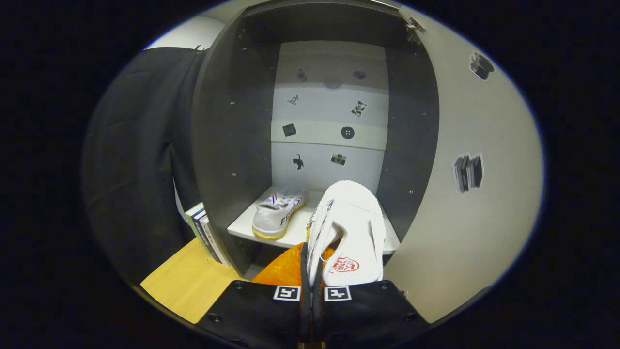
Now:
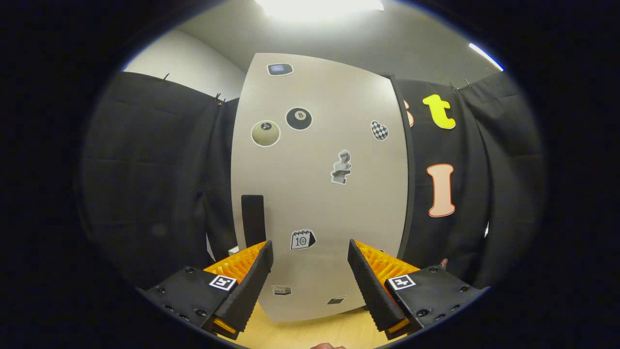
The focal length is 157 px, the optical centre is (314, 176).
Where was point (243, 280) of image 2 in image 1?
on the gripper
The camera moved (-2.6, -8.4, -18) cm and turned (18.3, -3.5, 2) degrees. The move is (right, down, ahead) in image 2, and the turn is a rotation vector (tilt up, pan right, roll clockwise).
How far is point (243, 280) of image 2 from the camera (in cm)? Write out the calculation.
Same point in image 1: it moves with the camera, so can't triangulate
Depth ≈ 7.0 cm
